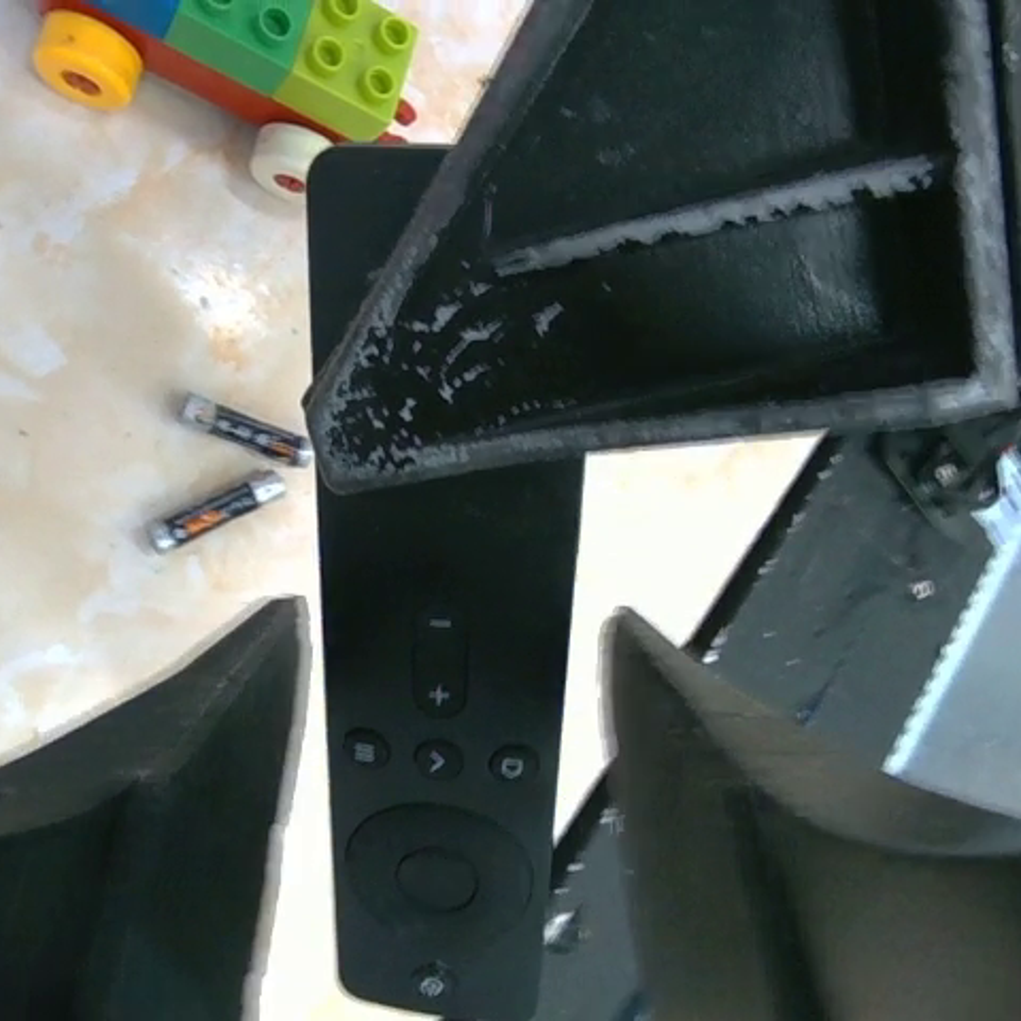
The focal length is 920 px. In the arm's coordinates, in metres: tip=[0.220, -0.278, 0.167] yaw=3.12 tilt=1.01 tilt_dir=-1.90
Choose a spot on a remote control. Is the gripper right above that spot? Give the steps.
Remote control: pixel (445, 554)
Where the gripper would land: (444, 630)
Error right in the image ≈ -0.005 m
Error up in the image ≈ 0.012 m
Image right, in the arm's axes = (cos(yaw), sin(yaw)) = (cos(3.12), sin(3.12)) = (-1.000, 0.022)
Image up, in the arm's axes = (-sin(yaw), cos(yaw)) = (-0.022, -1.000)
Move = error right × image right + error up × image up = -0.005 × (-1.000, 0.022) + 0.012 × (-0.022, -1.000) = (0.005, -0.012) m
Goal = tip + move = (0.220, -0.278) + (0.005, -0.012) = (0.225, -0.290) m
Distance to move = √(0.005² + (-0.012)²) = 0.013 m
Lined up (within 0.02 m)? 0.013 < 0.02, so yes
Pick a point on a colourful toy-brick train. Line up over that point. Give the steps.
Colourful toy-brick train: pixel (294, 62)
Where the gripper would land: (444, 630)
Error right in the image ≈ 0.002 m
Error up in the image ≈ 0.148 m
Image right, in the arm's axes = (cos(yaw), sin(yaw)) = (cos(3.12), sin(3.12)) = (-1.000, 0.022)
Image up, in the arm's axes = (-sin(yaw), cos(yaw)) = (-0.022, -1.000)
Move = error right × image right + error up × image up = 0.002 × (-1.000, 0.022) + 0.148 × (-0.022, -1.000) = (-0.005, -0.148) m
Goal = tip + move = (0.220, -0.278) + (-0.005, -0.148) = (0.215, -0.426) m
Distance to move = √((-0.005)² + (-0.148)²) = 0.148 m
Lined up before moving (within 0.02 m)? 0.148 ≥ 0.02, so no
